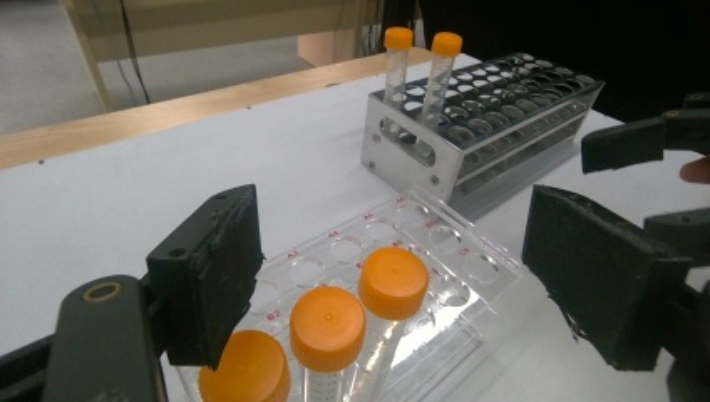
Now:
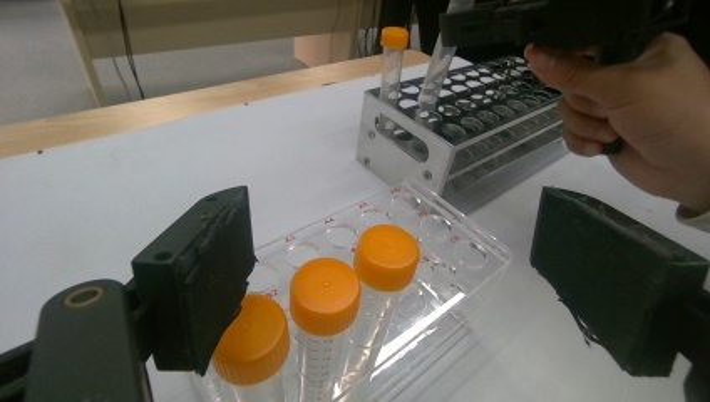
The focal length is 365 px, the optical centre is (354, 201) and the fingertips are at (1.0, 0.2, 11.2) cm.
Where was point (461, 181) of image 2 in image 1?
[469, 185]
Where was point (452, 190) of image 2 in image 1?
[461, 193]
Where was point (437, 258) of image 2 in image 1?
[447, 272]
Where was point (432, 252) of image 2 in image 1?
[442, 264]
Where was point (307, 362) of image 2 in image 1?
[310, 394]
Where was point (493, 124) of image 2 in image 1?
[502, 126]
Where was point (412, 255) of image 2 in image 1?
[420, 281]
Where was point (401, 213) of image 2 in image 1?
[407, 224]
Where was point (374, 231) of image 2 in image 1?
[379, 255]
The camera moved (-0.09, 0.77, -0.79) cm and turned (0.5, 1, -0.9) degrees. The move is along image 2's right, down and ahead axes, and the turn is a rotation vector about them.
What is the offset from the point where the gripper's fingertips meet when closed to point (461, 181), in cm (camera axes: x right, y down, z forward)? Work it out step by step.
Same point in image 1: (469, 185)
Lens distortion: small
With the camera's turn undone = (469, 185) rotated by (-0.5, -1, 0.9) degrees = (462, 190)
Shift in y = 190 - 181 = 9 px, too small to triangulate
Estimated depth ≈ 31.1 cm
Right of the camera = (x - centre x) * depth / focal length = (461 - 354) * 31.1 / 365 = 9.1 cm
Down from the camera = (y - centre y) * depth / focal length = (181 - 201) * 31.1 / 365 = -1.7 cm
From the fingertips = (right, down, depth) - fingertips = (9.1, -1.7, 31.1) - (1.0, 0.2, 11.2) = (8.1, -1.9, 19.9) cm
Between the fingers? no
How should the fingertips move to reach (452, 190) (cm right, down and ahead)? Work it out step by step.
Same point in image 1: (461, 193)
Lens distortion: small
With the camera's turn undone = (461, 193) rotated by (-0.5, -1, 0.9) degrees = (454, 198)
Shift in y = 198 - 190 = 8 px, too small to triangulate
Estimated depth ≈ 31.1 cm
Right of the camera = (x - centre x) * depth / focal length = (452 - 354) * 31.1 / 365 = 8.4 cm
Down from the camera = (y - centre y) * depth / focal length = (190 - 201) * 31.1 / 365 = -0.9 cm
From the fingertips = (right, down, depth) - fingertips = (8.4, -0.9, 31.1) - (1.0, 0.2, 11.2) = (7.4, -1.1, 19.9) cm
Between the fingers? no
